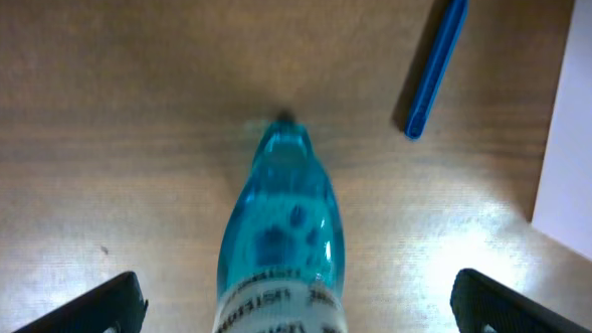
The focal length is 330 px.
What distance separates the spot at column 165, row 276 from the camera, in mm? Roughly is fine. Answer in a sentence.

As far as I can tell, the spot at column 165, row 276 is 239 mm from the camera.

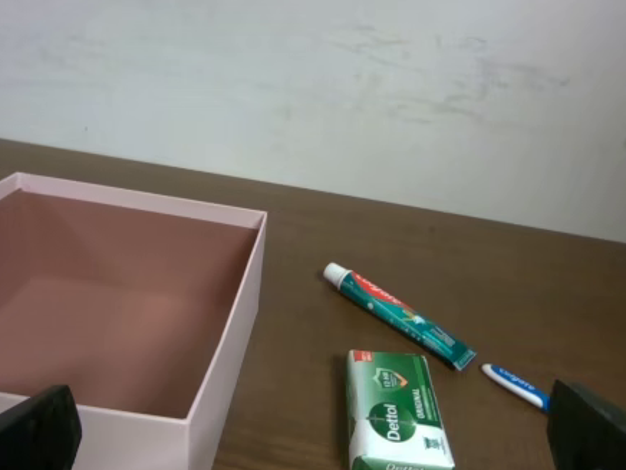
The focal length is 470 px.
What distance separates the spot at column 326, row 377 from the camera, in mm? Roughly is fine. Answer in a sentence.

As far as I can tell, the spot at column 326, row 377 is 334 mm from the camera.

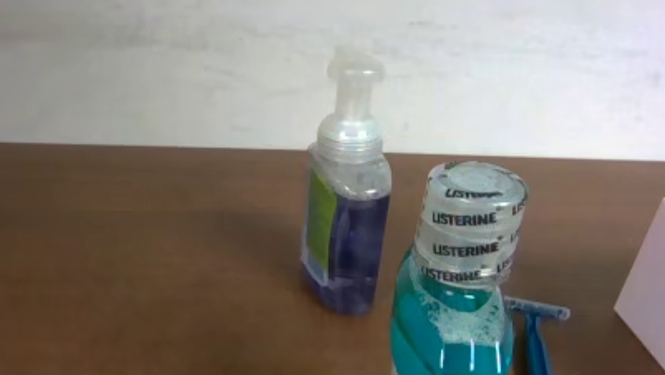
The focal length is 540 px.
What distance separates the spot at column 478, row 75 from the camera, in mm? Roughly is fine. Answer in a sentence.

As far as I can tell, the spot at column 478, row 75 is 613 mm from the camera.

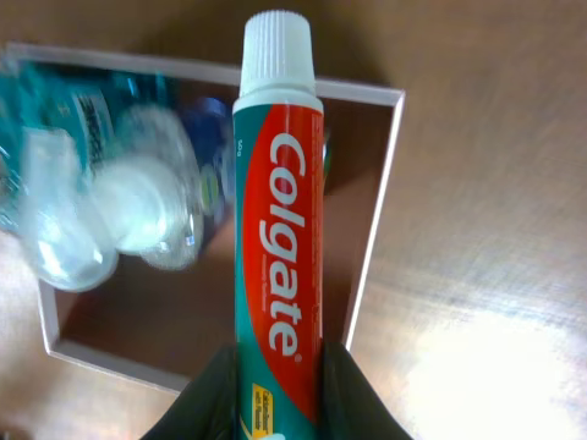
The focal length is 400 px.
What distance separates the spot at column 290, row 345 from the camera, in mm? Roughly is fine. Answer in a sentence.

As far as I can tell, the spot at column 290, row 345 is 78 mm from the camera.

